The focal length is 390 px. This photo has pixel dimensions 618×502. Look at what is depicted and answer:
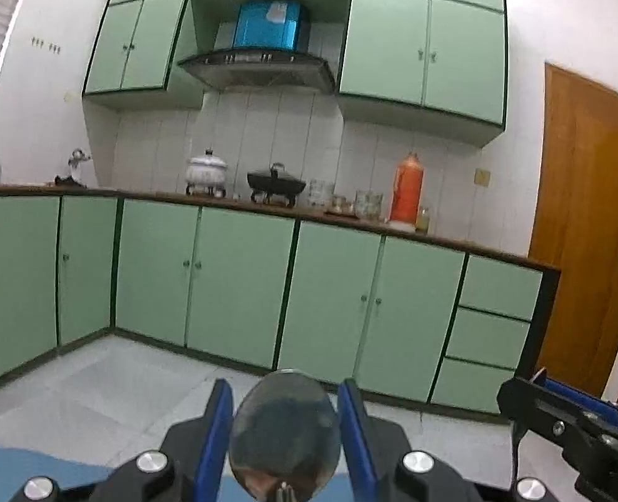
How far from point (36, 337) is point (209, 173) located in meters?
1.189

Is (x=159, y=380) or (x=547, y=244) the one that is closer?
(x=159, y=380)

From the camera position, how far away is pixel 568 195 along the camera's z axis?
192.8 centimetres

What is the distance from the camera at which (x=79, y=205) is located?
5.059 ft

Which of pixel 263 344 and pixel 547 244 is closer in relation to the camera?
pixel 263 344

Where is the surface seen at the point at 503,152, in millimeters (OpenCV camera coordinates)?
(1133, -601, 1986)

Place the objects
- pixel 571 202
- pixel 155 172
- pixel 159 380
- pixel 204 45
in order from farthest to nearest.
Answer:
pixel 155 172, pixel 204 45, pixel 571 202, pixel 159 380

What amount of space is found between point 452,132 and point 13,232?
6.878ft

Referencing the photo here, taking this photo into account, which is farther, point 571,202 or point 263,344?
point 571,202

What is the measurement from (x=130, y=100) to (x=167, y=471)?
252.9 cm

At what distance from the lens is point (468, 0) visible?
1.522m

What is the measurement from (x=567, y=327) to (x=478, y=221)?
0.908m

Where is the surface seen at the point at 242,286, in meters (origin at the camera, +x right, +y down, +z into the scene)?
(-0.307, 0.159, 1.743)

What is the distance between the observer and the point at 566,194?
75.95 inches

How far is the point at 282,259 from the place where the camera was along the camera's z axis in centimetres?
169.7

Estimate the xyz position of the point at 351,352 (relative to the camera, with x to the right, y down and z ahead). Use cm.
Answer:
(19.3, 45.1, 166.8)

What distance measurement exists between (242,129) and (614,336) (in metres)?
2.767

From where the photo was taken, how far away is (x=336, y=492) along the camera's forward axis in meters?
0.367

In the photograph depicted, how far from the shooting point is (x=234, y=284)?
68.93 inches

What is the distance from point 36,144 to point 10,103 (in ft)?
1.040

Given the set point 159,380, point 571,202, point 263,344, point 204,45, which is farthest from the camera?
point 204,45

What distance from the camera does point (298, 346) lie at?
1714mm

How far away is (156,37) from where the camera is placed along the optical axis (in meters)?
1.857
